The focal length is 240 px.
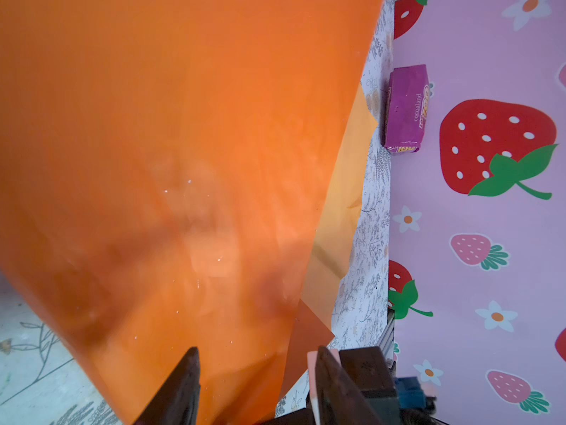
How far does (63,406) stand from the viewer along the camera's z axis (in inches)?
3.99

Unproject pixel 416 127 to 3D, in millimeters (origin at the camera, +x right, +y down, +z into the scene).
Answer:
(239, -143, 462)

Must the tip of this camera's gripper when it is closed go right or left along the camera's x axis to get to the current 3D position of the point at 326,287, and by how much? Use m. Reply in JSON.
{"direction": "right", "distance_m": 0.067}

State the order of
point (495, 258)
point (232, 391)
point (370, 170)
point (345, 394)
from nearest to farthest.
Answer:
point (345, 394) < point (232, 391) < point (370, 170) < point (495, 258)

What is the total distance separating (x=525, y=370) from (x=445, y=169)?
41.4cm

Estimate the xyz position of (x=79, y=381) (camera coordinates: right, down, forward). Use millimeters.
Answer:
(-103, 80, 106)

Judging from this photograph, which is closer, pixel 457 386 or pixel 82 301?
pixel 82 301

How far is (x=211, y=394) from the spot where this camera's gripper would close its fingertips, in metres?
0.111

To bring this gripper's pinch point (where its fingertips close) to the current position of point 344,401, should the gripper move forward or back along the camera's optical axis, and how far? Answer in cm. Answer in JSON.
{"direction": "back", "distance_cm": 2.5}

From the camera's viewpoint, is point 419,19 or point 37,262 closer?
point 37,262

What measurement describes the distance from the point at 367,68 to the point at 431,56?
0.232m

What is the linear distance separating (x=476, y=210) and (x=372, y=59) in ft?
1.192

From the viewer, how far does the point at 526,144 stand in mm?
487

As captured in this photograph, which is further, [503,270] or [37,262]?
[503,270]

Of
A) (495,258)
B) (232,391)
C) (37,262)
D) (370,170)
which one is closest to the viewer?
(37,262)

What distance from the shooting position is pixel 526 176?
49.2cm

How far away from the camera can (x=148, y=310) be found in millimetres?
126

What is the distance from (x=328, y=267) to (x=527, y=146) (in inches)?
17.94

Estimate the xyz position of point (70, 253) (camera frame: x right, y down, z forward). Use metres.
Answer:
(-0.099, 0.018, 0.100)

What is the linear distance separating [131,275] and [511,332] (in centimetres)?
71.6

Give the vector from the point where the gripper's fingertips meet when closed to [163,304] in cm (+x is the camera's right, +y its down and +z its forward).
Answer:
(-6.1, -0.3, 4.2)

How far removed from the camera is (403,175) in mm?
604

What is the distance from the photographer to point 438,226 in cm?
58.0

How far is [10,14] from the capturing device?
0.083 metres

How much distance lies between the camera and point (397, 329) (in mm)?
669

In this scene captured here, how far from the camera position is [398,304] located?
25.85 inches

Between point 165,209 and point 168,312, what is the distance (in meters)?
0.059
